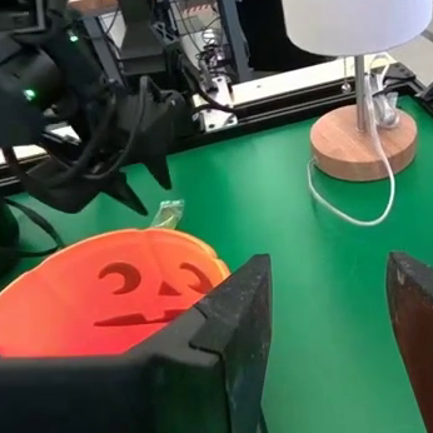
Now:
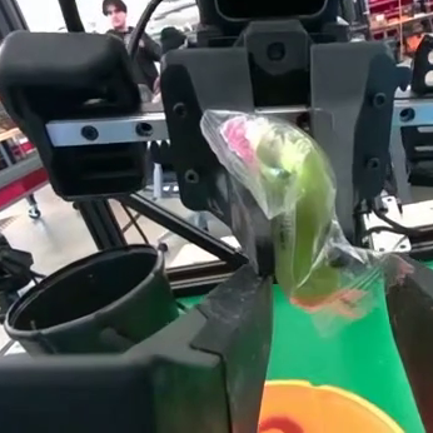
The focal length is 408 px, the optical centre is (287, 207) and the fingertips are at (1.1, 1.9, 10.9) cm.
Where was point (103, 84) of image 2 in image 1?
out of view
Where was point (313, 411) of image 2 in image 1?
[142, 250]
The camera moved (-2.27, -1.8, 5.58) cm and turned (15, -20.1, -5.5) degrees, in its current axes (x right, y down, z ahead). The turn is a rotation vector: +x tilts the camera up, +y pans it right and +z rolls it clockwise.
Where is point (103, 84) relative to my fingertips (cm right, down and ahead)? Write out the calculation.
Match in image 1: out of view, so can't triangulate
Depth by eye ≈ 14.4 cm
Right of the camera = (x − centre x) × depth / focal length = (103 − 287) × 14.4 / 408 = -6.5 cm
Down from the camera = (y − centre y) × depth / focal length = (84 − 207) × 14.4 / 408 = -4.3 cm
Offset = (right, down, depth) − fingertips = (-6.5, -4.3, 14.4) − (1.1, 1.9, 10.9) = (-7.6, -6.2, 3.5) cm
Between the fingers? no
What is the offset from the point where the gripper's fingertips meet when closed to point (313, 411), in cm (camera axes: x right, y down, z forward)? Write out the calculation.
Match in image 1: (142, 250)
Lens distortion: small
With the camera's turn undone = (142, 250) rotated by (-15, 20.1, 5.5) degrees = (279, 351)
Shift in y = 351 − 411 = -60 px
Pixels from centre = 351 − 207 = 144 px
Depth = (focal length × move down − pixels from centre × move ahead) / shift = (408 × (-1.8) − 144 × 5.58) / (-60) = (-734.4 − 803.52) / (-60) = -1537.92 / (-60) = 25.6 cm
Right of the camera = (x − centre x) × depth / focal length = (313 − 287) × 25.6 / 408 = 1.6 cm
Down from the camera = (y − centre y) × depth / focal length = (411 − 207) × 25.6 / 408 = 12.8 cm
Offset = (right, down, depth) − fingertips = (1.6, 12.8, 25.6) − (1.1, 1.9, 10.9) = (0.5, 10.9, 14.7) cm
Between the fingers? no
